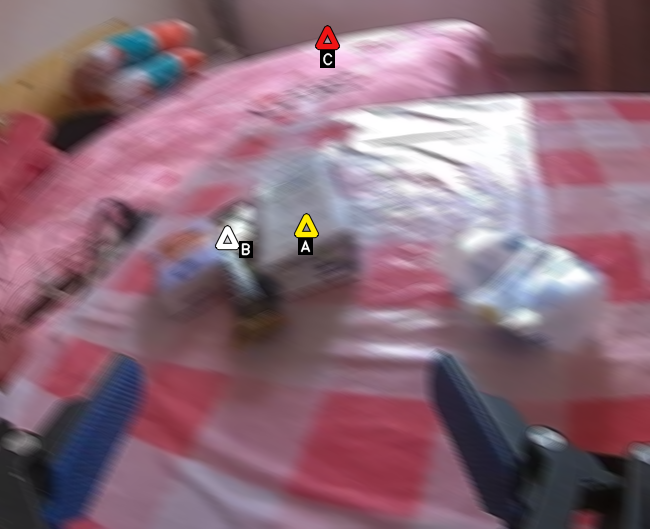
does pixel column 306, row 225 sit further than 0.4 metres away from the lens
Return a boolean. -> False
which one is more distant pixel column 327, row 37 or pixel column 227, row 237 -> Pixel column 327, row 37
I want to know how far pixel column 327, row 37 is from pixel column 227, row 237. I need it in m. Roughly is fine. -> 2.69 metres
